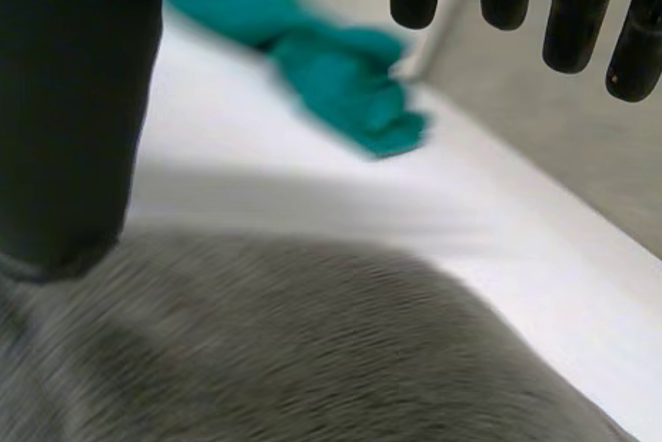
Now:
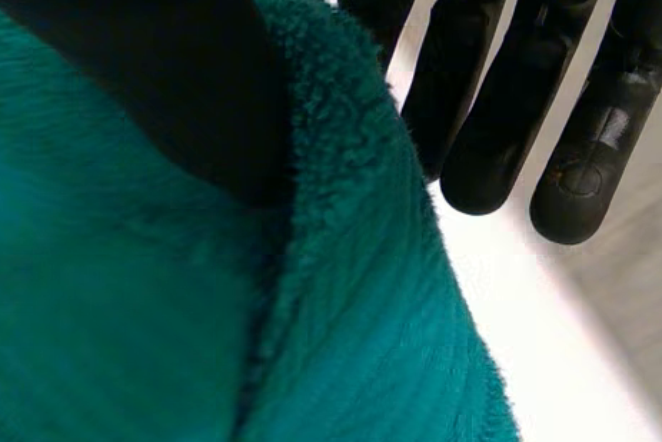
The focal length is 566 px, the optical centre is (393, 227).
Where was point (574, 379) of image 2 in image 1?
out of view
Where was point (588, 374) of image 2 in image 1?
out of view
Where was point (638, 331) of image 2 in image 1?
out of view
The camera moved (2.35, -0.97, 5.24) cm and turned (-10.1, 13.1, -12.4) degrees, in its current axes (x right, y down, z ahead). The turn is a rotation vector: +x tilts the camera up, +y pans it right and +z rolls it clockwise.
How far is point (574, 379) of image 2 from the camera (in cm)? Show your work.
Match in image 1: out of view, so can't triangulate
Estimated depth ≈ 48.2 cm
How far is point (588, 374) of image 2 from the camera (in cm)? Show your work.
Match in image 1: out of view, so can't triangulate
Estimated depth ≈ 51.5 cm
